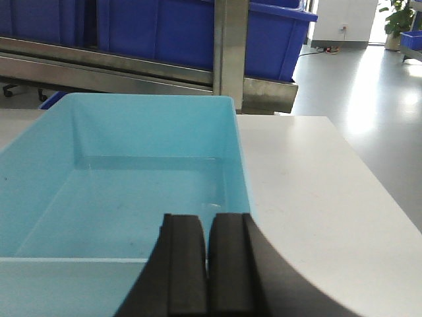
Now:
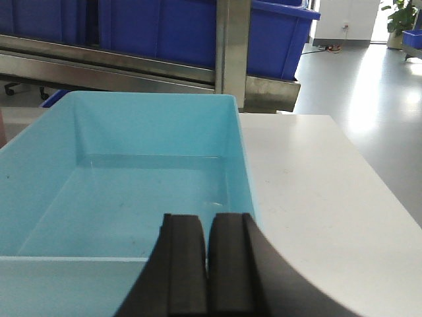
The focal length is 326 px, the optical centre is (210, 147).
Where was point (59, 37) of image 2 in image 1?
[57, 39]
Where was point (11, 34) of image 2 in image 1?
[10, 36]
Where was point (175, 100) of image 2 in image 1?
[173, 102]
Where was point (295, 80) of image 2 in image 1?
[293, 81]
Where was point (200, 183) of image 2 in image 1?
[198, 184]
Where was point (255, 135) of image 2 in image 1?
[253, 137]
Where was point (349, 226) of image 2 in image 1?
[346, 226]
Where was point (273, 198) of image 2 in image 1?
[270, 199]
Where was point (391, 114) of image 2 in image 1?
[389, 115]
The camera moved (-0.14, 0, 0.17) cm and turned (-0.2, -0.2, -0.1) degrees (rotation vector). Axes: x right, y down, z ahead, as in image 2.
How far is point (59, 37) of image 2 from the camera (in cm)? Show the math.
Same point in image 1: (57, 39)
Lens distortion: small
With the camera's turn undone = (57, 39) rotated by (0.2, 0.2, 0.1) degrees = (58, 38)
Disparity in x = 58 - 59 = -1 px, too small to triangulate
Depth by eye ~ 71.1 cm
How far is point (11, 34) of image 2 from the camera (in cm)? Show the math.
Same point in image 1: (10, 36)
Lens distortion: small
With the camera's turn undone = (10, 36) rotated by (0.2, 0.2, 0.1) degrees = (12, 35)
Disparity in x = 12 - 11 = 1 px, too small to triangulate
Depth by eye ~ 69.4 cm
